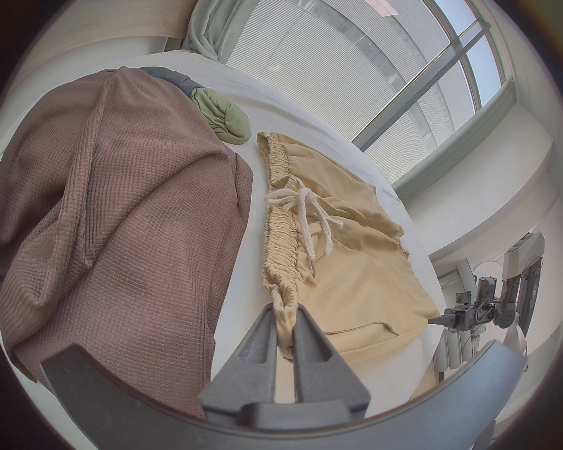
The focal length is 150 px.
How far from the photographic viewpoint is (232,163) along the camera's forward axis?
0.575ft

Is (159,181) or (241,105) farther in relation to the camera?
(241,105)

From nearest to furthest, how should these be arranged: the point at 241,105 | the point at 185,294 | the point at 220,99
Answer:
the point at 185,294
the point at 220,99
the point at 241,105

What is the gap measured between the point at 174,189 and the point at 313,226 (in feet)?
0.437

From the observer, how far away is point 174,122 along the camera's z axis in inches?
4.62

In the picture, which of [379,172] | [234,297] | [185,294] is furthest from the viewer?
[379,172]

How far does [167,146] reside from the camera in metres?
0.100

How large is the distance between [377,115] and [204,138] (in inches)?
62.86

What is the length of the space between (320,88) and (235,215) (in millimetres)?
1322

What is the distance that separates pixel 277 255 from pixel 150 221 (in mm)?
95

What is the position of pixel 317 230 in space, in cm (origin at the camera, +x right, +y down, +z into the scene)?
(3.7, 0.6, 15.7)

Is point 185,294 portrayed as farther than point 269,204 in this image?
No

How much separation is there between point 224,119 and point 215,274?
224 millimetres

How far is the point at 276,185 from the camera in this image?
179mm

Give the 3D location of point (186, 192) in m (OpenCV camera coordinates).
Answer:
(-0.078, -0.027, 0.110)

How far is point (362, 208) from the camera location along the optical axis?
24.4 cm

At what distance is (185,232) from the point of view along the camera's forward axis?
0.101 m

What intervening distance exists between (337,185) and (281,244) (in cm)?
19.2

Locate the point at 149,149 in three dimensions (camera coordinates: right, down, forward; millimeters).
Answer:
(-103, -59, 87)

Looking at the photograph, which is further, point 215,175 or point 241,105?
point 241,105

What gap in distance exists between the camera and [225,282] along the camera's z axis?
0.117m

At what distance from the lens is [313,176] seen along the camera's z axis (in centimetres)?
21.4

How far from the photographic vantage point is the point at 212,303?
0.099 metres
